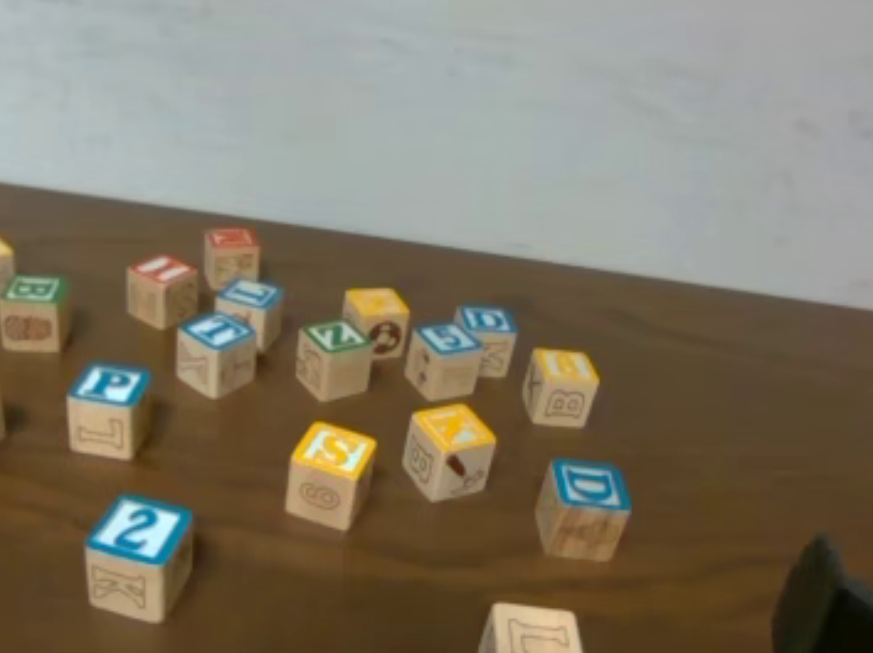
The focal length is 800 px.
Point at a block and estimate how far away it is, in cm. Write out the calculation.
Location: (141, 538)
Endpoints: (124, 615), (152, 501)
Size in pixels = √((152 - 124)² + (615 - 501)²) = 117 px
True size ≈ 4.2 cm
Depth = focal length × true size / size in pixels = 800 × 4.2 / 117 = 28.7 cm
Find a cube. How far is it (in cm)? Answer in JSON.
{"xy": [531, 646], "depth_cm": 26.7}
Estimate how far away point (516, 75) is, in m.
0.56
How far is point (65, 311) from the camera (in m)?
0.43
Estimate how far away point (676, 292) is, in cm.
61.7
